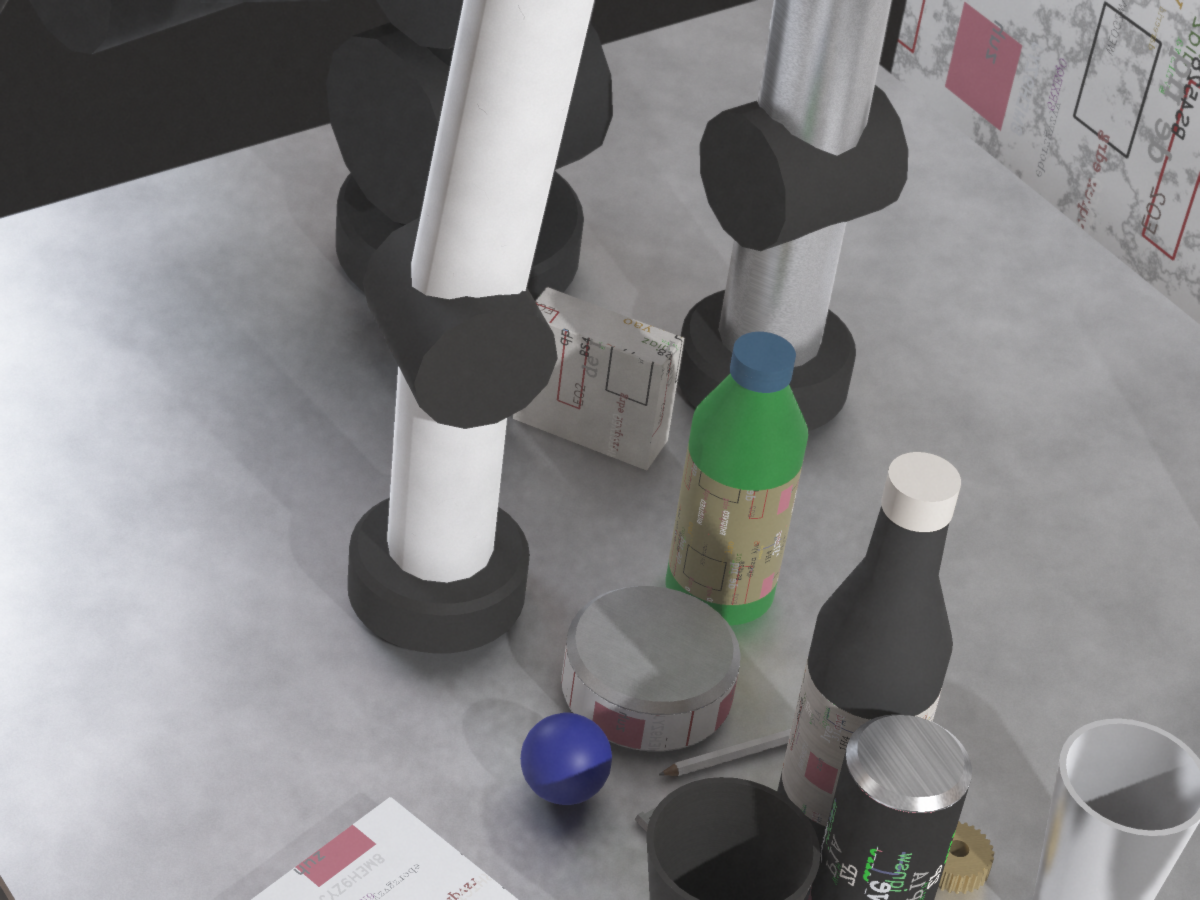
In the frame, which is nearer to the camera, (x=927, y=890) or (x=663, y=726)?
(x=927, y=890)

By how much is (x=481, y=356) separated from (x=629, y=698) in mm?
184

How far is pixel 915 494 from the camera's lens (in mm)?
1017

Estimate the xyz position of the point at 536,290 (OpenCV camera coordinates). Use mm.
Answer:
(-36, -91, 1431)

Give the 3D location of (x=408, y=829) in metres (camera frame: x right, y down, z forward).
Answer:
(-0.087, 0.172, 1.138)

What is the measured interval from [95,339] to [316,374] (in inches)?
4.90

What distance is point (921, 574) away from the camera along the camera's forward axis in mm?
1043

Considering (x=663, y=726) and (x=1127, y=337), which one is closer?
(x=663, y=726)

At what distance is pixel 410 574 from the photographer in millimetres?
1230

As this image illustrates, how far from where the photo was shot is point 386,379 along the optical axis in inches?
54.73

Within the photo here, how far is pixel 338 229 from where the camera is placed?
57.03 inches

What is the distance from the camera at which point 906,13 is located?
184.5 cm

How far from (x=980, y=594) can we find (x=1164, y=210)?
1.566ft

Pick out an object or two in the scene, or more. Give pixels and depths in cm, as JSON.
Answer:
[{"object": "can", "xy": [651, 667], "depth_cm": 120.0}, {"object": "bottle", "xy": [876, 634], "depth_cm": 105.8}]

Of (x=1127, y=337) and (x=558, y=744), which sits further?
(x=1127, y=337)

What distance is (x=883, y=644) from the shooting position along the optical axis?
41.68 inches

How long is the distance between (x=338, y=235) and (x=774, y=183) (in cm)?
29.8

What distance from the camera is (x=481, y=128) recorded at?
105.8cm
